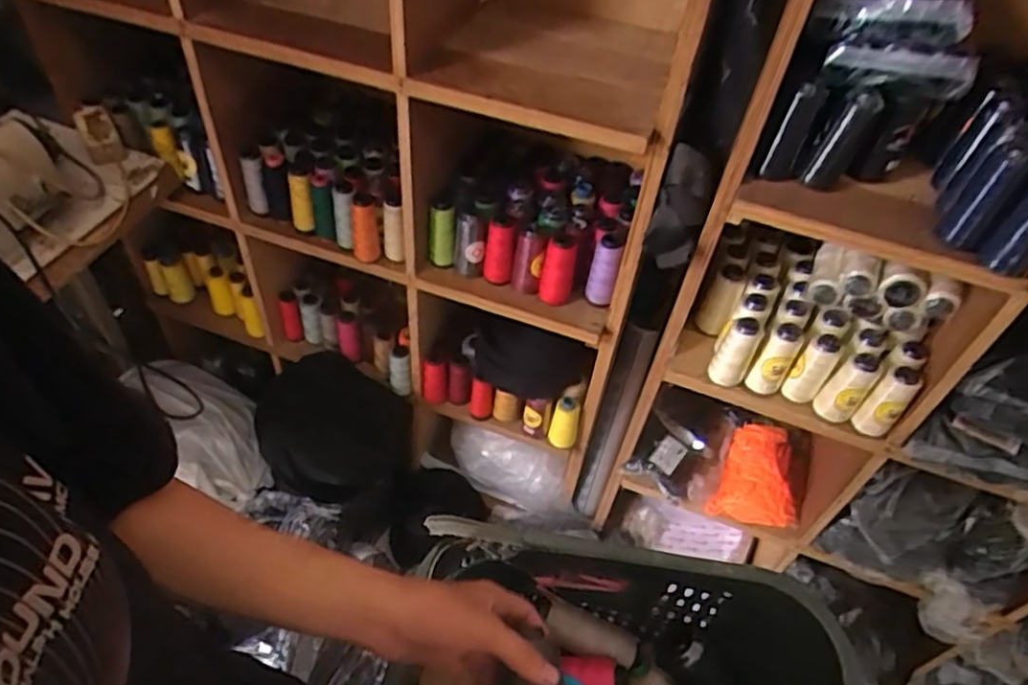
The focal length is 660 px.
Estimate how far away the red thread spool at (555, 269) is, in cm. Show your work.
Edge pixels: (563, 231), (552, 306)
Physical span ≈ 12.0 cm
Span in the image = √((563 − 552)² + (306 − 231)²) = 76 px
Distance = focal length × physical span / span in the image = 660 × 12.0 / 76 = 104.2 cm
